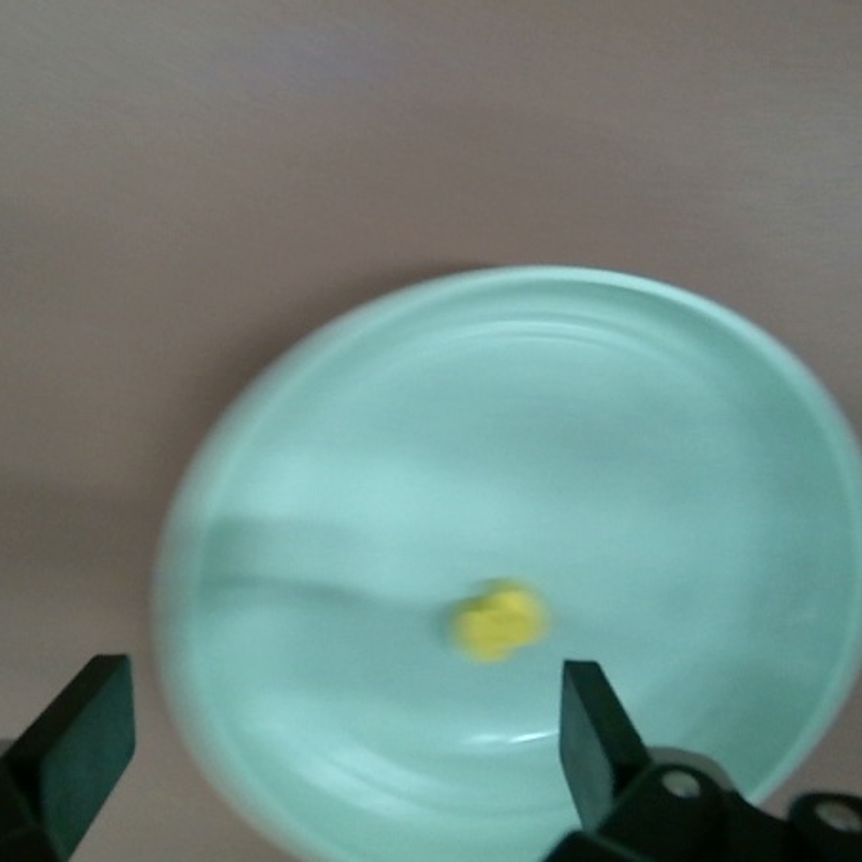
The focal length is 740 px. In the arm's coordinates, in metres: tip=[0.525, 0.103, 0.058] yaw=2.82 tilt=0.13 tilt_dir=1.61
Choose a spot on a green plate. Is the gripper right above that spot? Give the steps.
Green plate: pixel (593, 439)
Spot straight below the gripper: (354, 564)
Gap right in the picture ≈ 0.070 m
Gap up in the picture ≈ 0.036 m
Picture right, in the arm's axes = (cos(yaw), sin(yaw)) = (cos(2.82), sin(2.82)) = (-0.949, 0.316)
Picture up, in the arm's axes = (-sin(yaw), cos(yaw)) = (-0.316, -0.949)
Move = gap right · picture right + gap up · picture up = 0.070 · (-0.949, 0.316) + 0.036 · (-0.316, -0.949) = (-0.078, -0.012) m
Goal = tip + move = (0.525, 0.103) + (-0.078, -0.012) = (0.447, 0.091) m
Distance to move = √((-0.078)² + (-0.012)²) = 0.079 m
Lined up (within 0.02 m)? 0.079 ≥ 0.02, so no
